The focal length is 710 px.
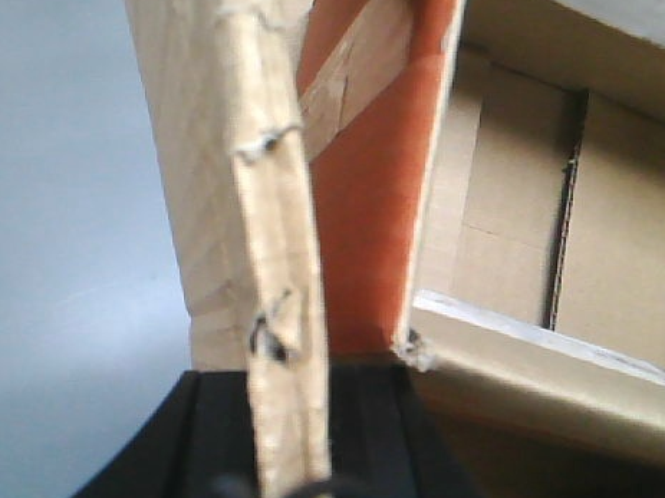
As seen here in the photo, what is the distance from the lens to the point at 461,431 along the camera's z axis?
310mm

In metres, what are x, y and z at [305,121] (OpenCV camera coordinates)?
(-0.009, -0.044, 0.242)

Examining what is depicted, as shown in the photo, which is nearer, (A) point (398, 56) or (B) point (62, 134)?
(A) point (398, 56)

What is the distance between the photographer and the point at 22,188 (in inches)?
41.06

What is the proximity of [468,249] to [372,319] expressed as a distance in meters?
0.195

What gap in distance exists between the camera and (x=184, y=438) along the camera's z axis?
0.093 meters

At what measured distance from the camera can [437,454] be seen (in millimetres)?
94

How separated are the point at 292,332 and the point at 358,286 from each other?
0.178 ft

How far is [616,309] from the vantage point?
1.123 feet

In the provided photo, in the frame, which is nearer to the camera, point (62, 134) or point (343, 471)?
point (343, 471)

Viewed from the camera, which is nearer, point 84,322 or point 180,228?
point 180,228

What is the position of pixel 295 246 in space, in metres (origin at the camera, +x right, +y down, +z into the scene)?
(-0.005, 0.000, 0.095)

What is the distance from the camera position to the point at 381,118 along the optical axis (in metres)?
0.163

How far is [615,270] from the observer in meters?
0.347

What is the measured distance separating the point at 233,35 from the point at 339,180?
0.286 ft

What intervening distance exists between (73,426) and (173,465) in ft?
3.556

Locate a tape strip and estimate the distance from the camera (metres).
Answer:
(339, 71), 0.216 metres

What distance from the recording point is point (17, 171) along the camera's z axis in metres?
1.042
